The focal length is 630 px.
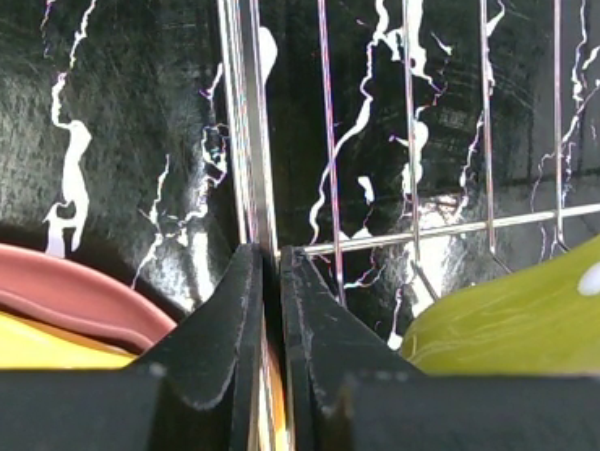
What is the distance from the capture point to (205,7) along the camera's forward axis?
215 mm

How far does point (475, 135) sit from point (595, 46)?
0.066 metres

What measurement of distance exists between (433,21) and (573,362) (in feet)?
0.552

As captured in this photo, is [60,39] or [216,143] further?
[216,143]

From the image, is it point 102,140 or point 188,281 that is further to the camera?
point 188,281

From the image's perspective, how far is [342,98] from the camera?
237 millimetres

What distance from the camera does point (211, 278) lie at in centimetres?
12.0

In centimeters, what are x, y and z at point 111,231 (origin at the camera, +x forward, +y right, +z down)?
(22.4, -6.7, 0.2)

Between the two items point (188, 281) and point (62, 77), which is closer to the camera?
point (62, 77)

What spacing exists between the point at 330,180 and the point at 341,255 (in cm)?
3.0

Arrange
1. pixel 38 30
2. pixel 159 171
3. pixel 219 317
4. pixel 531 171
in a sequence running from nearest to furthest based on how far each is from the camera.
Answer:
pixel 219 317 < pixel 38 30 < pixel 159 171 < pixel 531 171

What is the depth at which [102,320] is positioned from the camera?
216mm

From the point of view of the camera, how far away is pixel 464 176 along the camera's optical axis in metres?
0.259

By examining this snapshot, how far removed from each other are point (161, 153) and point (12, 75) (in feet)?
0.181

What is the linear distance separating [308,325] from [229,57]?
149mm

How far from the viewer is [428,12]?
0.782ft

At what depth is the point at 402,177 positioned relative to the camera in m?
0.251

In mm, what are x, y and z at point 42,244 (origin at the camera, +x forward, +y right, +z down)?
(219, -90, 6)

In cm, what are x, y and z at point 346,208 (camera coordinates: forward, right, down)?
(24.7, 1.8, -0.7)

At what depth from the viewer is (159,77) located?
8.52 inches

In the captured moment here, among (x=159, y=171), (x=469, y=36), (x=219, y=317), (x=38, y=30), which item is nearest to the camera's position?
(x=219, y=317)

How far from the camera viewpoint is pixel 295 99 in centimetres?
23.2

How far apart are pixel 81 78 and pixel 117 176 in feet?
0.116
